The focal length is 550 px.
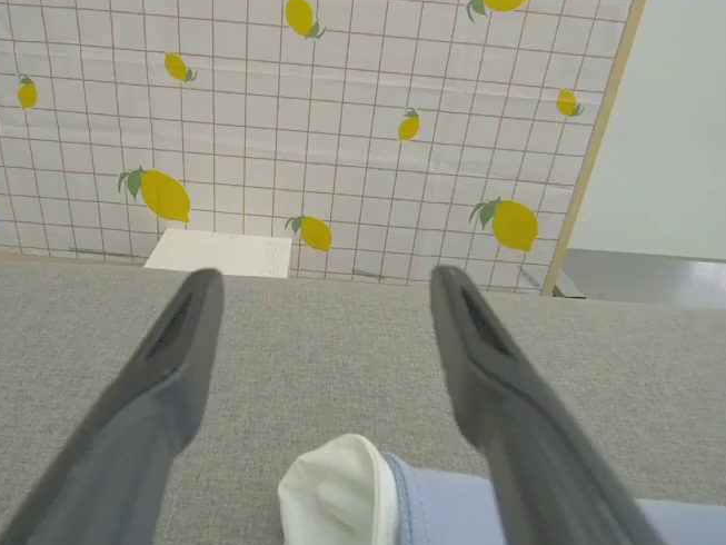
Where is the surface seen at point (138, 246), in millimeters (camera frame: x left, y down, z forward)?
(399, -47, 926)

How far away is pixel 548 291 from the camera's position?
1023mm

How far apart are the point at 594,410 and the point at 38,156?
0.872 meters

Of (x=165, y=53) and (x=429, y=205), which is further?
(x=429, y=205)

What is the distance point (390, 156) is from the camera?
873 millimetres

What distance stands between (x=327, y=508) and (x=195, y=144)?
72.3cm

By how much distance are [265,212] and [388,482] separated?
732 mm

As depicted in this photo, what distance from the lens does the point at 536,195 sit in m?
0.925

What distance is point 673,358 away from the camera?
1.262ft

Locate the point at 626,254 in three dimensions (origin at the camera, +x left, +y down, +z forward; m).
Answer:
(-0.557, -0.042, 1.217)

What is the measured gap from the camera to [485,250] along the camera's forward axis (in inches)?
38.33

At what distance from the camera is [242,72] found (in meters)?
0.787

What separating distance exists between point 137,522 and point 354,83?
80.8cm

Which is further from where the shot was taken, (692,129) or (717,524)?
(692,129)

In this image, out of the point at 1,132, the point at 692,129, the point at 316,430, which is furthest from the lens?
the point at 692,129

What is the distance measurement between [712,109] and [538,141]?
43.7cm

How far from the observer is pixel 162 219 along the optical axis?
901 mm

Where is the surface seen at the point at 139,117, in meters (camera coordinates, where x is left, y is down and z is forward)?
(0.350, -0.244, 0.807)

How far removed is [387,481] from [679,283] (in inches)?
49.27

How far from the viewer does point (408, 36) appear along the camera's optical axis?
782 millimetres

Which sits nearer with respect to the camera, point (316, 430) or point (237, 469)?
point (237, 469)

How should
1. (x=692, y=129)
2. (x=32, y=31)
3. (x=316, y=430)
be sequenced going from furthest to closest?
(x=692, y=129) > (x=32, y=31) > (x=316, y=430)

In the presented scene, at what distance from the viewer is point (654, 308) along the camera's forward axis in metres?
0.464
